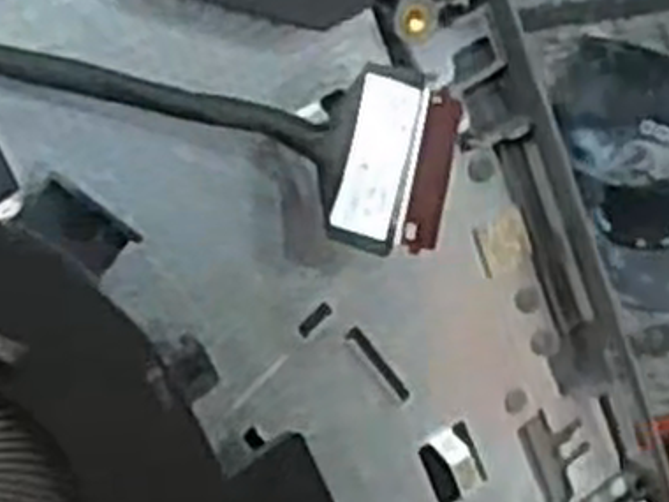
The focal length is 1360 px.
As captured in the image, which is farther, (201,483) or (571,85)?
(571,85)

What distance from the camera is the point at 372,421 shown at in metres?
0.15

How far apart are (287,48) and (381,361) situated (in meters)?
0.04

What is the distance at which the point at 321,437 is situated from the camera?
0.486 feet

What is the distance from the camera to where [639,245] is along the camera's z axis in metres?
0.38

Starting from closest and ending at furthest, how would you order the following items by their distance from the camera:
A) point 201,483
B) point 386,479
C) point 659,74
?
point 201,483 → point 386,479 → point 659,74

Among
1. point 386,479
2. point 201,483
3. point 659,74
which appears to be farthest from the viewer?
point 659,74

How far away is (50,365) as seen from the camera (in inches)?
4.89

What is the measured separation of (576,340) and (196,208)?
5.3 centimetres

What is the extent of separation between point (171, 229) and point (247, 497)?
2.8cm

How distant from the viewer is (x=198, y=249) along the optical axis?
0.14 metres

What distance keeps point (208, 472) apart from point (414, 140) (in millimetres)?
38

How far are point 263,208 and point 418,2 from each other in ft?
0.09

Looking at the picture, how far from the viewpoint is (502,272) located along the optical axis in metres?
0.15

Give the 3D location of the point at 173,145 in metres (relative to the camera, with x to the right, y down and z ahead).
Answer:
(-0.016, -0.010, 0.132)

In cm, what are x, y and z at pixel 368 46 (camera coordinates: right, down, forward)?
(0.4, -2.1, 13.9)

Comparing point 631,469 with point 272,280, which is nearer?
point 272,280

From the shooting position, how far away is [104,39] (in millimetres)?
125

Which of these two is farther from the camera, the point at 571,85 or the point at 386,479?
the point at 571,85

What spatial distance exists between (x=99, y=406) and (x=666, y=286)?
0.27m

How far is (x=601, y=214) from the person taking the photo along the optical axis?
381 mm

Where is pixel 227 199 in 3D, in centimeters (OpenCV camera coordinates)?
(-1.1, -0.5, 13.6)

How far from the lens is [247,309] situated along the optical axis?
140 millimetres
